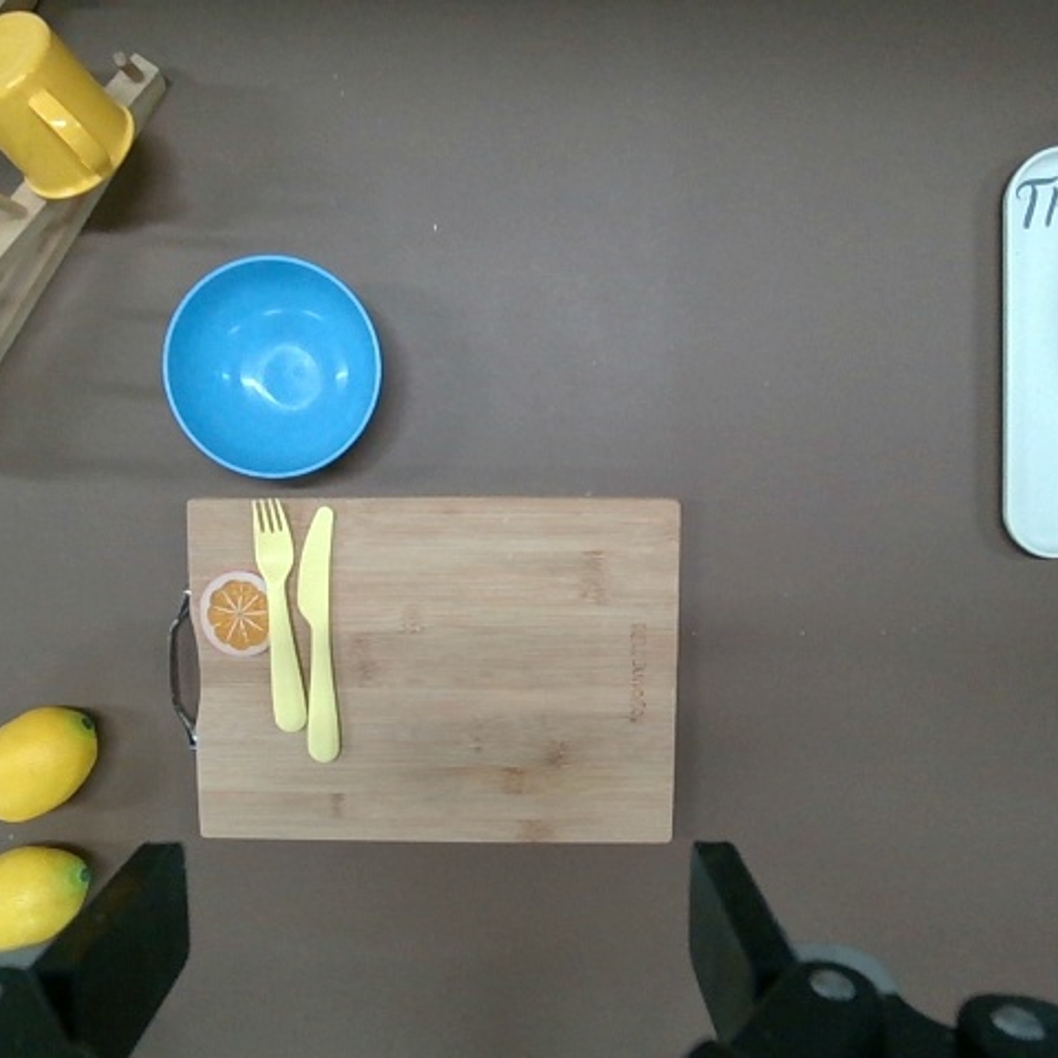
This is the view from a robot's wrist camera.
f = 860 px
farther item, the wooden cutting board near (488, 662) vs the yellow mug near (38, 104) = The wooden cutting board
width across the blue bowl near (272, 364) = 13.6 cm
